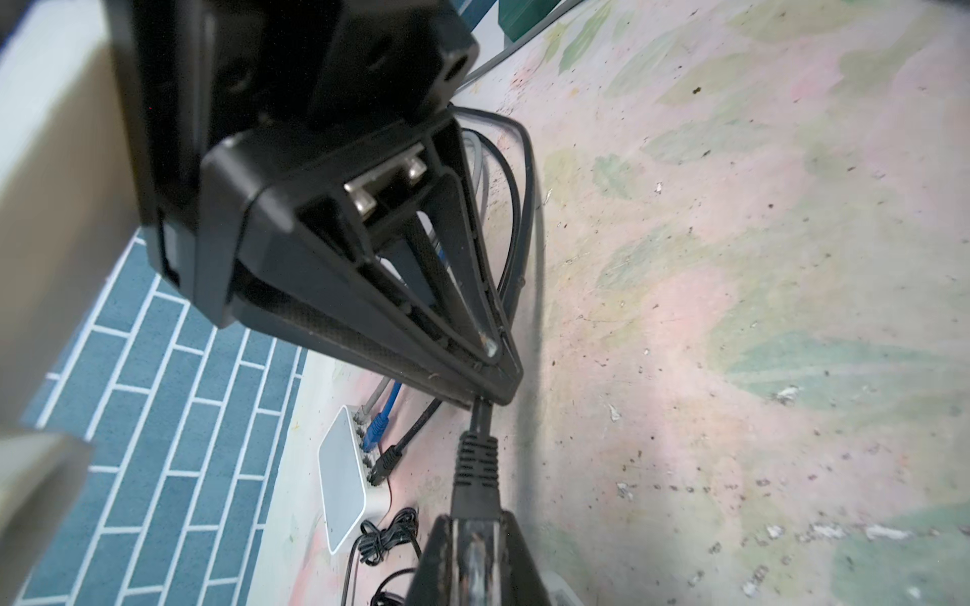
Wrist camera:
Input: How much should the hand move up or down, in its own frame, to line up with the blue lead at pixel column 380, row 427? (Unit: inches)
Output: The up/down offset of the blue lead at pixel column 380, row 427 from the tool axis, in the tool frame, is 4.4in down.
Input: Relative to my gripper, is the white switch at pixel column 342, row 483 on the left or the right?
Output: Left, that's it.
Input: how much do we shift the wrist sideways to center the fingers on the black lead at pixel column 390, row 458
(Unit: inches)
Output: 2.4in left to line up with the black lead at pixel column 390, row 458.
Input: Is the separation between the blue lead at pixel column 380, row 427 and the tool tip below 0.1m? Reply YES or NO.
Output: NO
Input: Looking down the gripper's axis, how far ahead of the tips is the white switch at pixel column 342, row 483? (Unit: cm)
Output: Estimated 15.0cm.
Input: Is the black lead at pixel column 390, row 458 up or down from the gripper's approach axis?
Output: In the end effector's frame, the vertical direction toward the black lead at pixel column 390, row 458 is down.
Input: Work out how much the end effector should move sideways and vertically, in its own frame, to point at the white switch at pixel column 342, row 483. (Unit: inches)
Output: In gripper coordinates, pointing the fingers straight at the white switch at pixel column 342, row 483 calls for a shift of 4.3in left and 6.1in down.
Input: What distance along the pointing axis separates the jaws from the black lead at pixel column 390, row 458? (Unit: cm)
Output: Roughly 13.8cm ahead of the tips.
